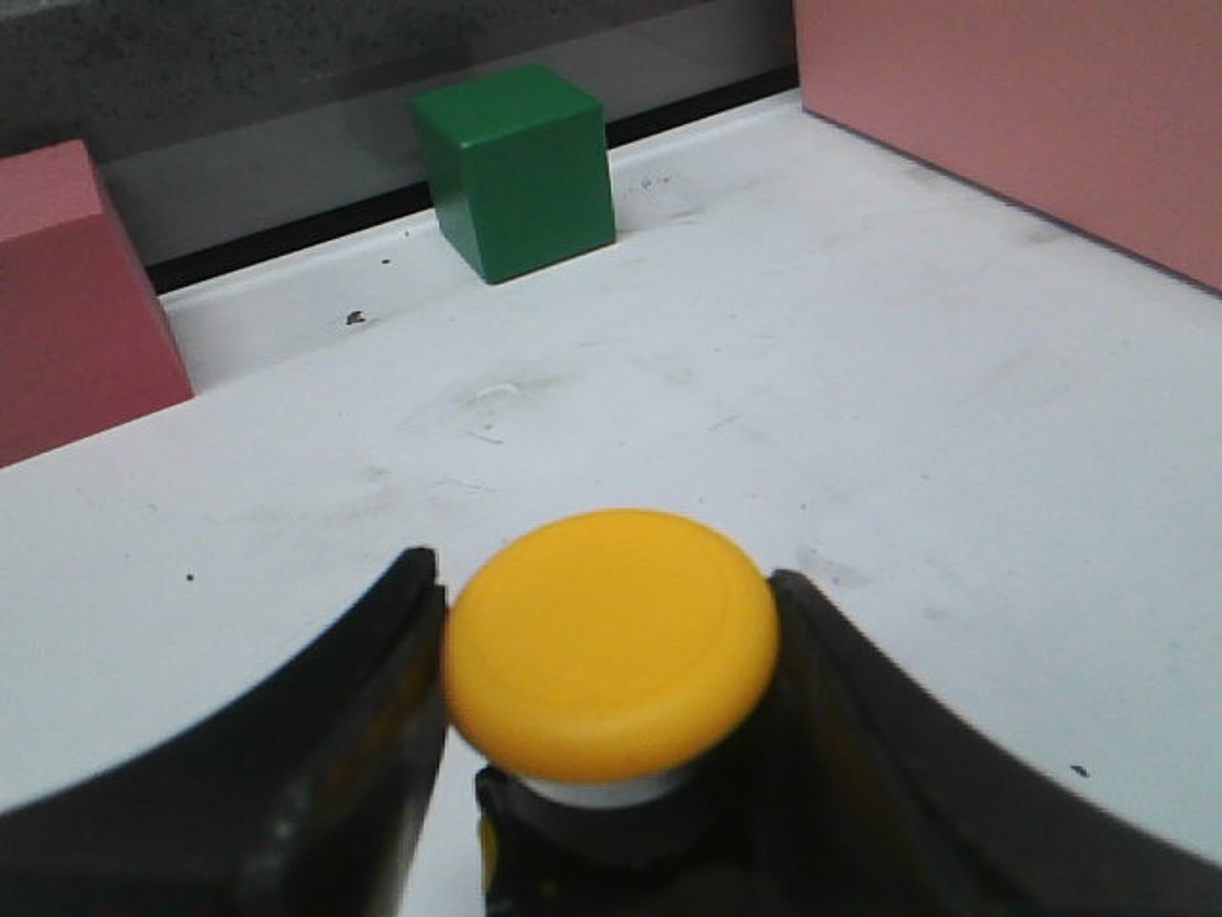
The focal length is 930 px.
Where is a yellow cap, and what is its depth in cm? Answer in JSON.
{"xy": [608, 650], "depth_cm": 9.8}
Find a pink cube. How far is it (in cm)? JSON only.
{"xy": [90, 362], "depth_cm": 25.7}
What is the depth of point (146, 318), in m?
0.258
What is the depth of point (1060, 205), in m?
0.291
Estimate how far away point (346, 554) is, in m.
0.220
